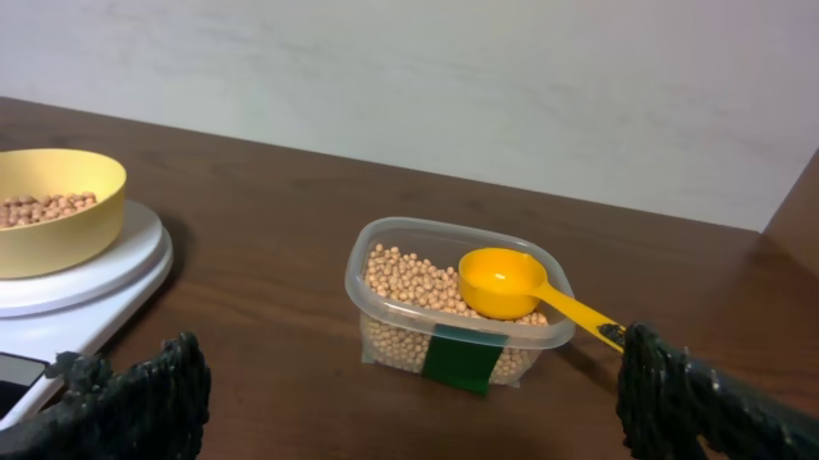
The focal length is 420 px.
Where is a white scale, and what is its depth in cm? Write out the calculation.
Position in the image: (67, 308)
Endpoints: (33, 277), (101, 345)
Size in pixels = sqrt((101 - 33)**2 + (345 - 277)**2) = 96 px
Real size ~ 6.2 cm
Depth = focal length * real size / size in pixels = 420 * 6.2 / 96 = 27.1 cm
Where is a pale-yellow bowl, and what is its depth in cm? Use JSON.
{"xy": [46, 247], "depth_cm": 25.2}
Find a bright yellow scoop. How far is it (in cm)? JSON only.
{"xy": [504, 293], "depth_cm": 28.6}
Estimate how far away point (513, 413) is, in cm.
28.3
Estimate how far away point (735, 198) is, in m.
0.622
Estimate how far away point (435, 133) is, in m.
0.593
